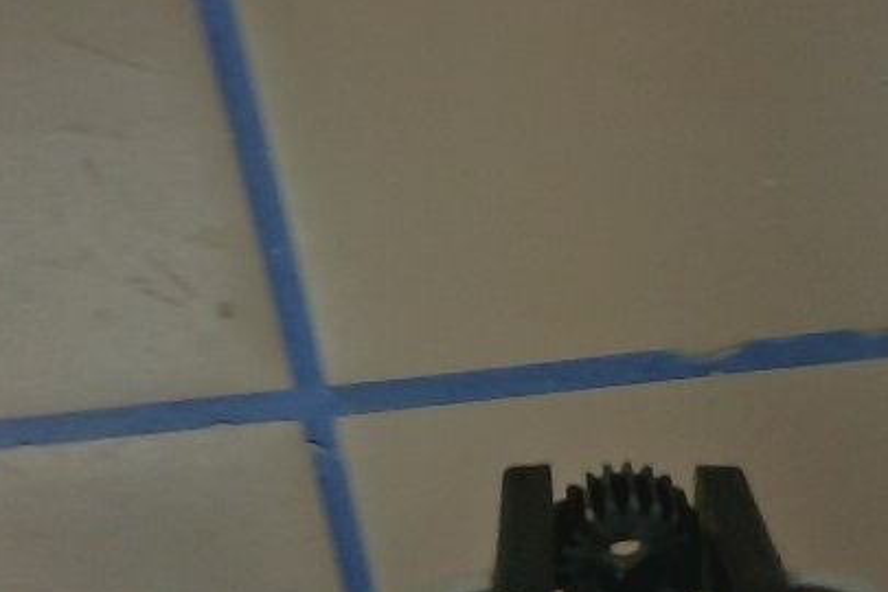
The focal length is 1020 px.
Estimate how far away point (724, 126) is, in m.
0.273
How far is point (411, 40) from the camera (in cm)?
26.8
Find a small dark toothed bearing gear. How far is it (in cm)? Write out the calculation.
Pixel: (628, 542)
Edges: (558, 549), (699, 544)
Size in the image = √((699 − 558)² + (549 − 544)²) = 141 px
Physical size ≈ 1.8 cm
Distance from the camera = focal length × physical size / size in the image = 1020 × 1.8 / 141 = 13.0 cm
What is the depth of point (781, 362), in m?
0.292
